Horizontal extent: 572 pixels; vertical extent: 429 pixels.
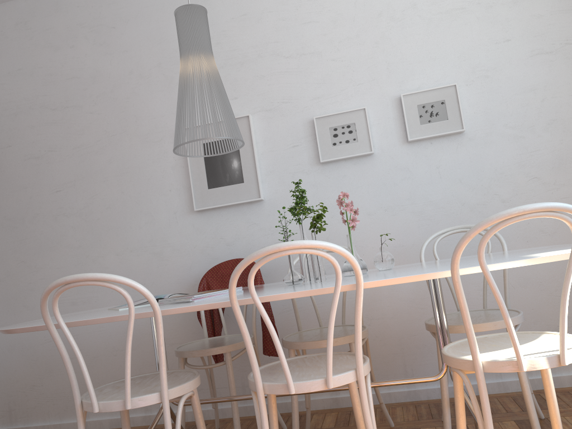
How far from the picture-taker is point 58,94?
3293 mm

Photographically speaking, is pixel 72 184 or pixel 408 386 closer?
pixel 408 386

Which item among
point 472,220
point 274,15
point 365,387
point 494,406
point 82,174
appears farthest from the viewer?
point 82,174

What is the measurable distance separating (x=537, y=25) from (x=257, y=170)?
176 centimetres

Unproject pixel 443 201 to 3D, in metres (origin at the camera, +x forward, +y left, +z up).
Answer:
(2.79, -0.89, 0.12)

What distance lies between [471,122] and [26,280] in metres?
2.95

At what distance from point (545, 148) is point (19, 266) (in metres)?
3.31

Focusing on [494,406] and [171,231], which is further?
[171,231]

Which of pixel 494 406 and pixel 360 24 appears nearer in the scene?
pixel 494 406

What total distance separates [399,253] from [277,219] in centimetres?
74

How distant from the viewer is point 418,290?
110 inches

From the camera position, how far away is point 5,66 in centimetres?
338

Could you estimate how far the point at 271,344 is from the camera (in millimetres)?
2645

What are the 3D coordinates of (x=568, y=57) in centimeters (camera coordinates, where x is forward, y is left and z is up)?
(270, -154, 91)

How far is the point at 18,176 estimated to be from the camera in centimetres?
332

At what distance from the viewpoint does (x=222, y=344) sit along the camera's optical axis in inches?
95.2

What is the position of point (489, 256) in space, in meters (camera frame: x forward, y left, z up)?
(1.94, -0.80, -0.13)

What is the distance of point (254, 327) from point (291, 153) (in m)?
1.05

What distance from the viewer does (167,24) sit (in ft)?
10.4

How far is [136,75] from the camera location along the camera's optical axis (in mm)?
3190

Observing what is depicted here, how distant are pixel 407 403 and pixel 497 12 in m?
2.24

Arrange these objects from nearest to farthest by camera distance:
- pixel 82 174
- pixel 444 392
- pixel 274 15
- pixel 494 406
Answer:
pixel 444 392, pixel 494 406, pixel 274 15, pixel 82 174

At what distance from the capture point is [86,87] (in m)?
3.25
